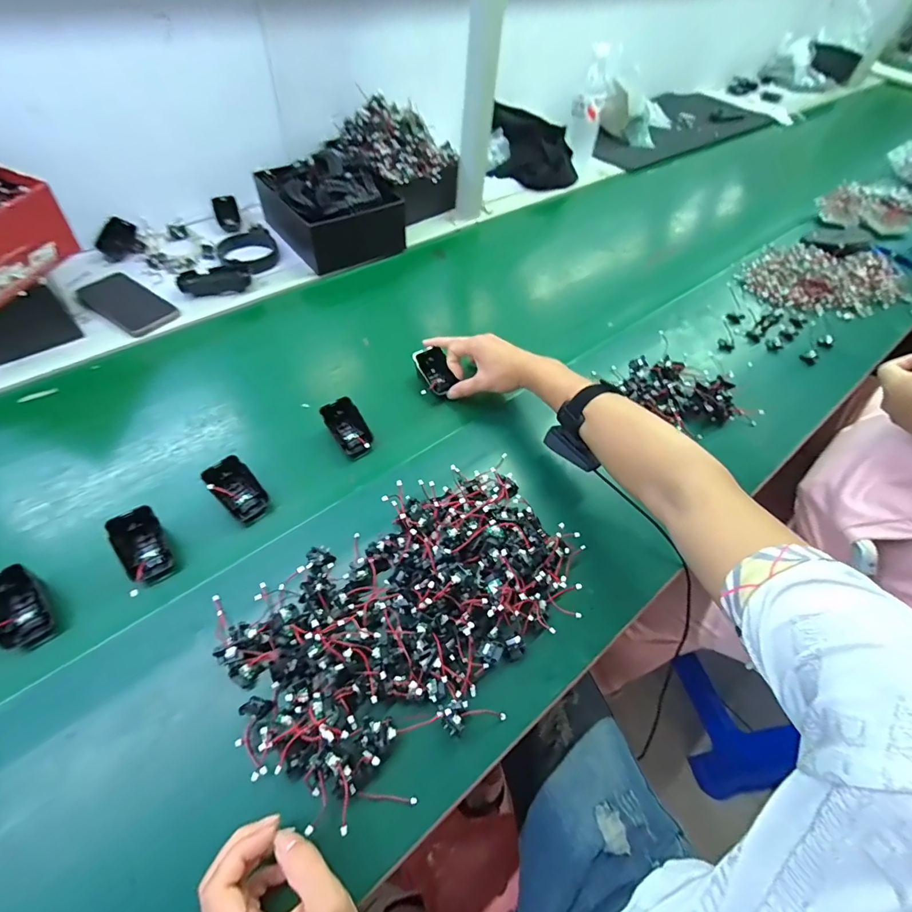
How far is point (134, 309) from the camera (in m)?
0.683
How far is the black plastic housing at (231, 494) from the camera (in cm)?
49.5
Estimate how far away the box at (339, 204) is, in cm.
80.5
